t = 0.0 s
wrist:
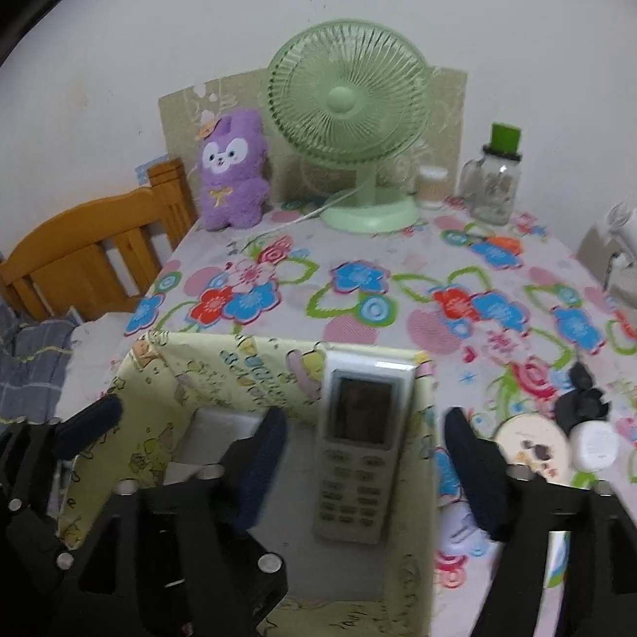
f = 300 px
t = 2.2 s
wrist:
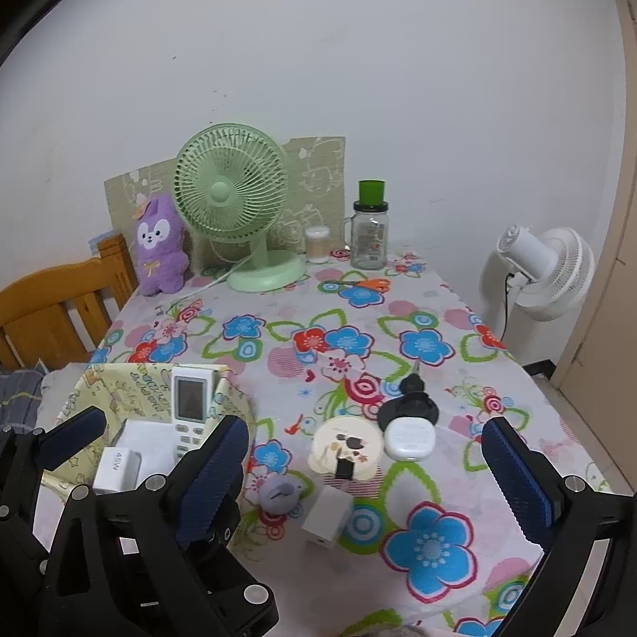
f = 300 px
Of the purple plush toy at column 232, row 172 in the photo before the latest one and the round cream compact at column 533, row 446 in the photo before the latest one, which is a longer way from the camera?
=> The purple plush toy
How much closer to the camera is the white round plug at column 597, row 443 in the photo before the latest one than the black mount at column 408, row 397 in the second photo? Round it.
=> 6 inches
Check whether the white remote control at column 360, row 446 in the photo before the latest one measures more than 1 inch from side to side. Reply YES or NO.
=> YES
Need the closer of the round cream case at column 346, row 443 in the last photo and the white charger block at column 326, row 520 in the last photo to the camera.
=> The white charger block
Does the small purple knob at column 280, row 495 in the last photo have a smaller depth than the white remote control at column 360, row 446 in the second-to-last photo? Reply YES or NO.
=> NO
